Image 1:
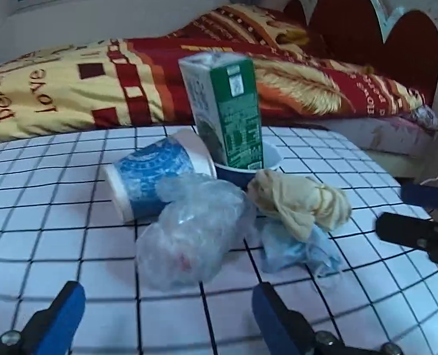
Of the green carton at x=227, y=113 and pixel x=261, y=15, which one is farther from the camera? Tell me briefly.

pixel x=261, y=15

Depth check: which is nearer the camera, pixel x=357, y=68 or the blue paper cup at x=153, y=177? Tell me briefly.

The blue paper cup at x=153, y=177 is closer to the camera.

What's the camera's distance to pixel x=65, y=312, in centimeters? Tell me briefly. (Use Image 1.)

Pixel x=65, y=312 sits about 6.7 centimetres away.

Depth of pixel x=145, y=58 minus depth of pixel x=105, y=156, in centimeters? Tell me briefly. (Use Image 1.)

Around 15.4 centimetres deeper.

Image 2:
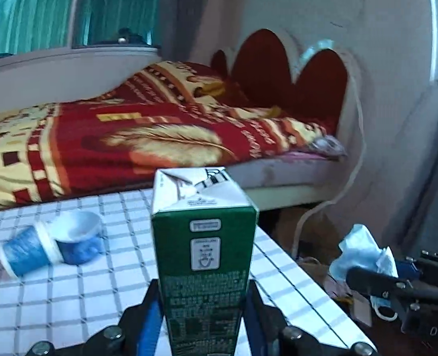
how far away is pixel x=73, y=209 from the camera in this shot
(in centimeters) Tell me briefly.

41.6 centimetres, roughly.

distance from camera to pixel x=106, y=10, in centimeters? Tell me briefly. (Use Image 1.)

143.4 centimetres from the camera.

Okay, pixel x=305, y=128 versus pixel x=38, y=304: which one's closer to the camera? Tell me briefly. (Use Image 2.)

It looks like pixel x=38, y=304 is nearer.

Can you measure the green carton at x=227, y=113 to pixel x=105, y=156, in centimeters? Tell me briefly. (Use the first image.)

20.1 centimetres

